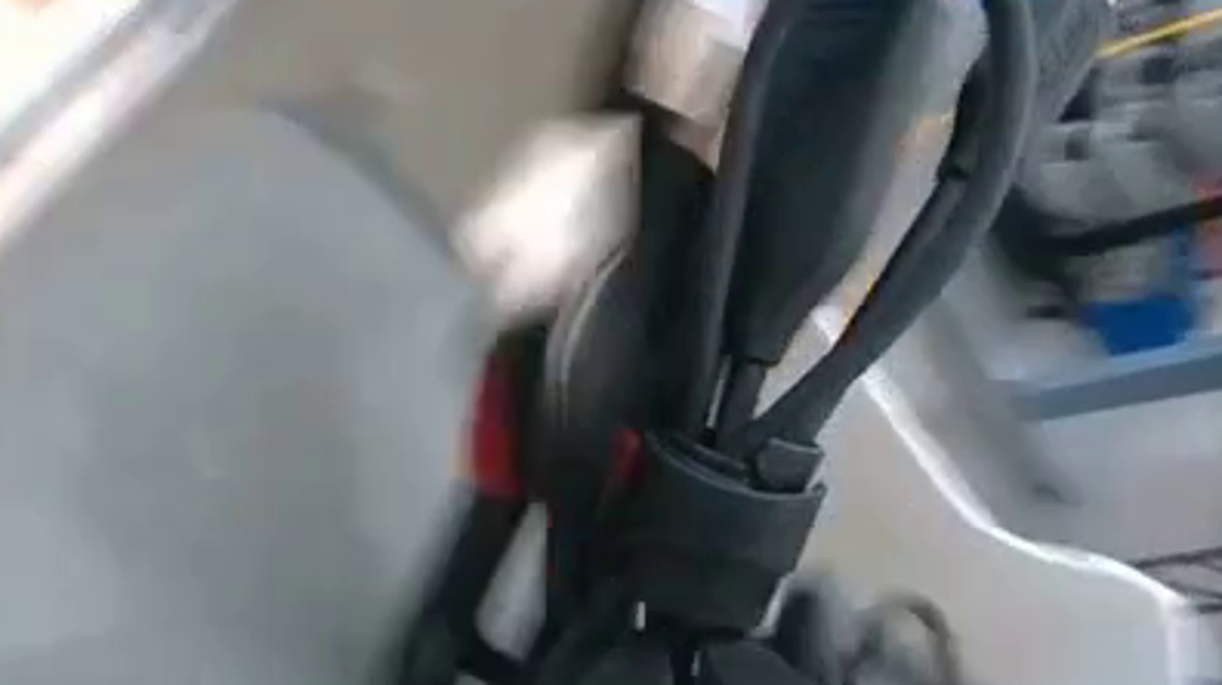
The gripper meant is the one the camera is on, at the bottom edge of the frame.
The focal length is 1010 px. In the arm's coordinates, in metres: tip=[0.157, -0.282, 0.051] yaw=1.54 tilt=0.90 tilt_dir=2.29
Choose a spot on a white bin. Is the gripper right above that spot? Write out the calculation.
White bin: at (165, 523)
Where the gripper would land: (501, 672)
Offset right in the image ≈ -0.034 m
Offset up in the image ≈ 0.020 m
Image right, in the arm's axes = (cos(yaw), sin(yaw)) = (cos(1.54), sin(1.54)) = (0.031, 1.000)
Image up, in the arm's axes = (-sin(yaw), cos(yaw)) = (-1.000, 0.031)
Move = offset right × image right + offset up × image up = -0.034 × (0.031, 1.000) + 0.020 × (-1.000, 0.031) = (-0.021, -0.033) m
Goal = tip + move = (0.157, -0.282) + (-0.021, -0.033) = (0.136, -0.315) m
Length of the move = √((-0.021)² + (-0.033)²) = 0.039 m
Lined up (within 0.02 m)? 0.039 ≥ 0.02, so no
